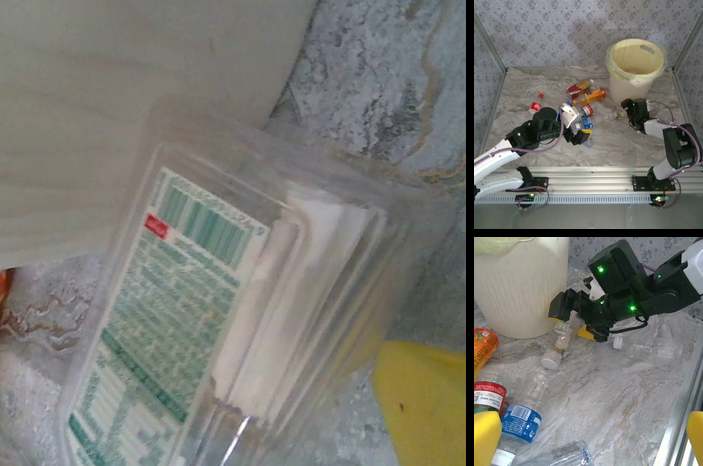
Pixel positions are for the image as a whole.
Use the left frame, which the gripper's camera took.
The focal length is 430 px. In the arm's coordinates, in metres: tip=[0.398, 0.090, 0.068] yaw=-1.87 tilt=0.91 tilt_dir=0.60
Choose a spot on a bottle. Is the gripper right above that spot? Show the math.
Bottle: at (236, 303)
Spot straight below the gripper: (177, 366)
Offset right in the picture ~ 0.024 m
Offset up in the picture ~ 0.018 m
Picture right, in the arm's axes = (cos(yaw), sin(yaw)) = (cos(-1.87), sin(-1.87)) = (-0.295, -0.956)
Picture up, in the arm's axes = (-sin(yaw), cos(yaw)) = (0.956, -0.295)
Move = offset right * picture right + offset up * picture up = 0.024 * (-0.295, -0.956) + 0.018 * (0.956, -0.295) = (0.010, -0.028) m
New position = tip + move = (0.398, 0.090) + (0.010, -0.028) = (0.408, 0.062) m
Length of the move = sqrt(0.010**2 + (-0.028)**2) = 0.030 m
Lined up (within 0.02 m)? 0.030 >= 0.02, so no
